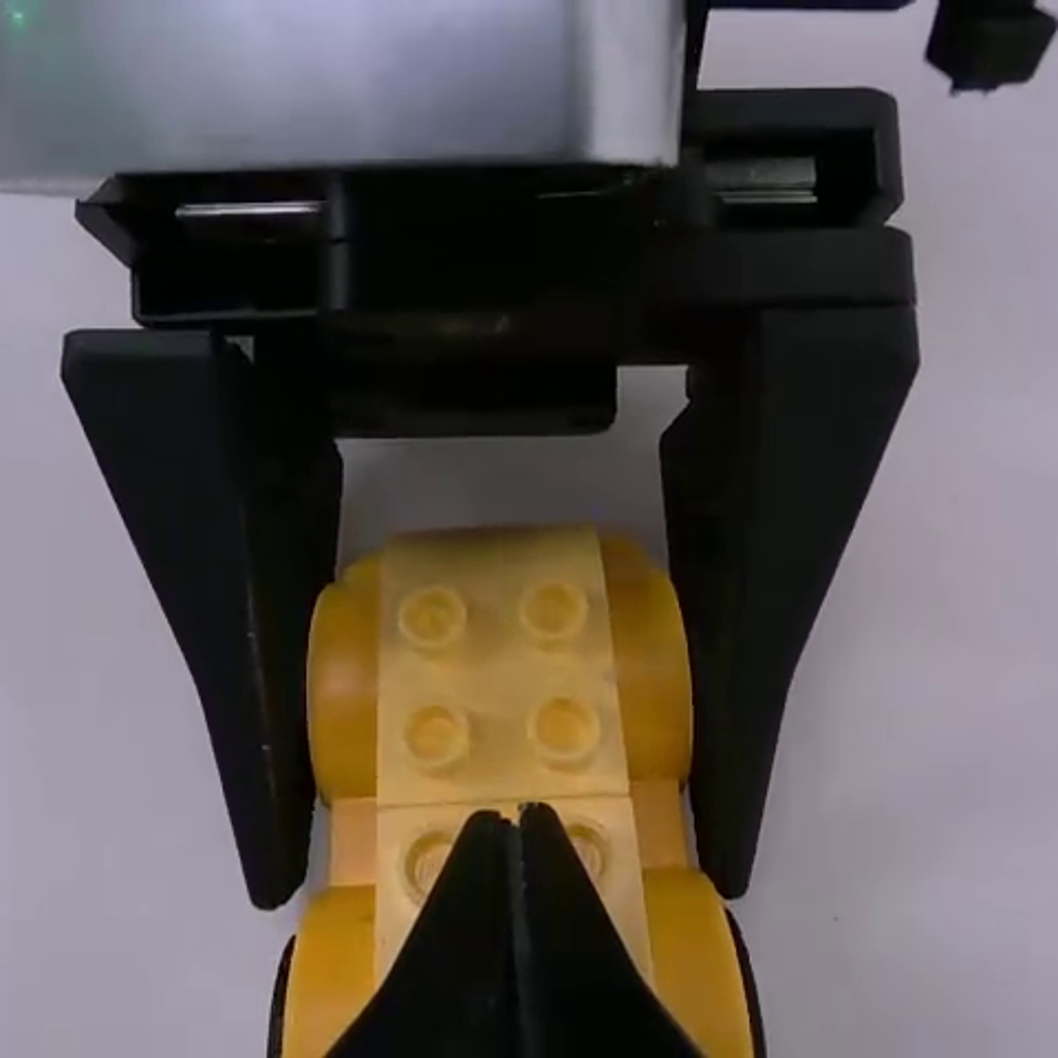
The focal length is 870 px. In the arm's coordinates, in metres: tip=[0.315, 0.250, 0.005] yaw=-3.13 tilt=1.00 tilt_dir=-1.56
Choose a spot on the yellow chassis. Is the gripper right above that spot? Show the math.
Yellow chassis: pixel (501, 688)
Spot straight below the gripper: (513, 914)
Gap right in the picture: about -0.001 m
Gap up in the picture: about 0.021 m
Picture right, in the arm's axes = (cos(yaw), sin(yaw)) = (cos(-3.13), sin(-3.13)) = (-1.000, -0.012)
Picture up, in the arm's axes = (-sin(yaw), cos(yaw)) = (0.012, -1.000)
Move = gap right * picture right + gap up * picture up = -0.001 * (-1.000, -0.012) + 0.021 * (0.012, -1.000) = (0.001, -0.021) m
Goal = tip + move = (0.315, 0.250) + (0.001, -0.021) = (0.316, 0.229) m
Length of the move = sqrt(0.001^2 + (-0.021)^2) = 0.021 m
Lined up (within 0.02 m)? 0.021 >= 0.02, so no
